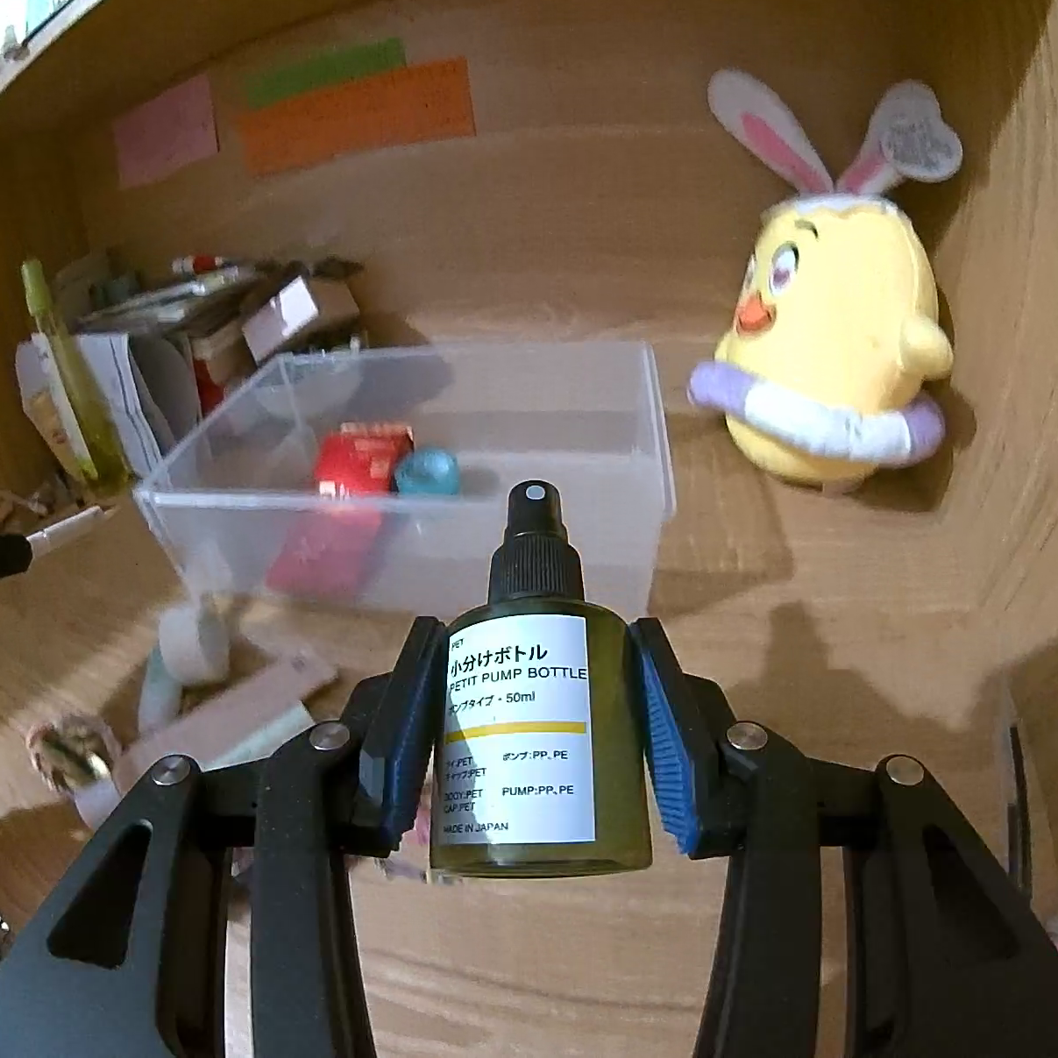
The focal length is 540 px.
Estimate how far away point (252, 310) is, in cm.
35.4
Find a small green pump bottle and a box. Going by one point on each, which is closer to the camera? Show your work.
Small green pump bottle: pixel (539, 755), depth ≈ 8.2 cm
Box: pixel (573, 415), depth ≈ 34.4 cm
Depths: 8.2 < 34.4
Closer to the camera: small green pump bottle
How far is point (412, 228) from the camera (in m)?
0.382
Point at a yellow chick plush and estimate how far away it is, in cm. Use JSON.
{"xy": [827, 355], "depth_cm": 23.7}
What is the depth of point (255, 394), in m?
0.318
